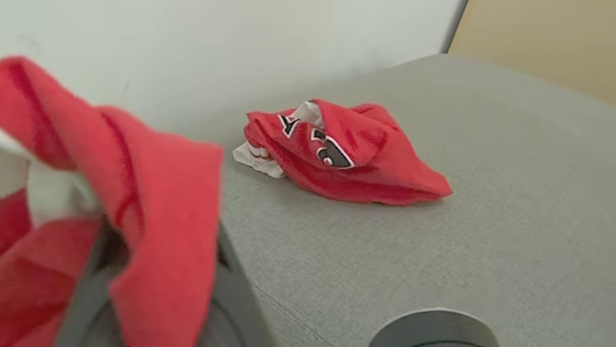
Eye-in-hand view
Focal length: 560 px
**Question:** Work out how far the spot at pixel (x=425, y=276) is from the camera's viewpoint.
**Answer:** 563mm

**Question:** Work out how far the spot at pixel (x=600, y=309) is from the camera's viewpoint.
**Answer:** 609mm

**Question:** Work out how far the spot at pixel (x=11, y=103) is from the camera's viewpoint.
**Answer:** 85mm

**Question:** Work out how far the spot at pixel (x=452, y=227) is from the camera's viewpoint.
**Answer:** 634mm

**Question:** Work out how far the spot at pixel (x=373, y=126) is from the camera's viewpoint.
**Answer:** 587mm

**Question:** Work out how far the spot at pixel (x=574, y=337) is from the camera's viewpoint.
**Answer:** 562mm

